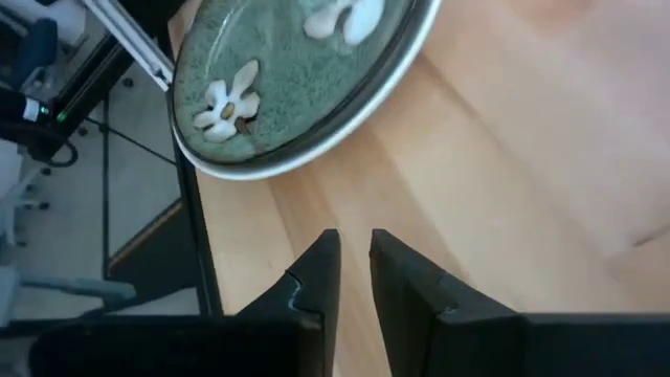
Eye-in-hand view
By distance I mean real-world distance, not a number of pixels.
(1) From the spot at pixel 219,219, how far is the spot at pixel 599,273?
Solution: Around 21.6 centimetres
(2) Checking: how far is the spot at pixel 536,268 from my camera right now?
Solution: Around 13.1 centimetres
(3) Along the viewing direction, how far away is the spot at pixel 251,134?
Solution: Around 21.5 centimetres
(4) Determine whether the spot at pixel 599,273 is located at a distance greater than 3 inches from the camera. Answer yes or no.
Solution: Yes
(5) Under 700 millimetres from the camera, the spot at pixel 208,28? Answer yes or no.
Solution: Yes
